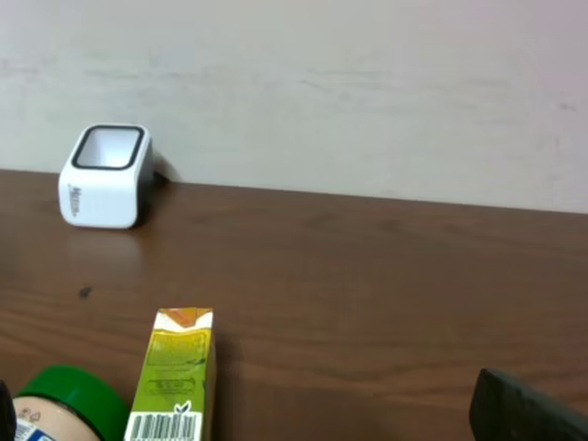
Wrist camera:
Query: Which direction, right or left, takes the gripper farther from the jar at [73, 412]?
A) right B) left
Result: A)
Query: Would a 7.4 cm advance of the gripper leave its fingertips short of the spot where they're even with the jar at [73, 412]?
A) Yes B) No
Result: A)
